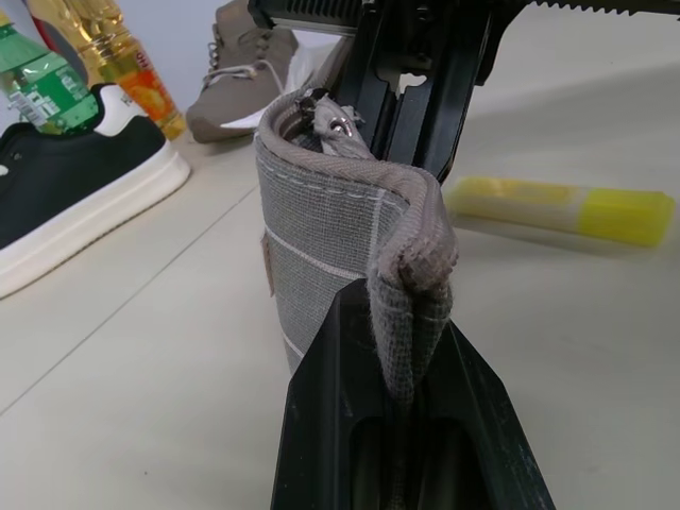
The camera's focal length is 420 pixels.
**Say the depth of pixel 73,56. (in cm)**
51.6 centimetres.

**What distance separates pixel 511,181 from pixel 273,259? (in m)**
0.161 metres.

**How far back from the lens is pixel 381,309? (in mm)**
61 millimetres.

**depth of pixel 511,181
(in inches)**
9.1 inches.

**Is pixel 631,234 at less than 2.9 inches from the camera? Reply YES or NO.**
NO.

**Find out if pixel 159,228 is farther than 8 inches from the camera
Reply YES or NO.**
YES.

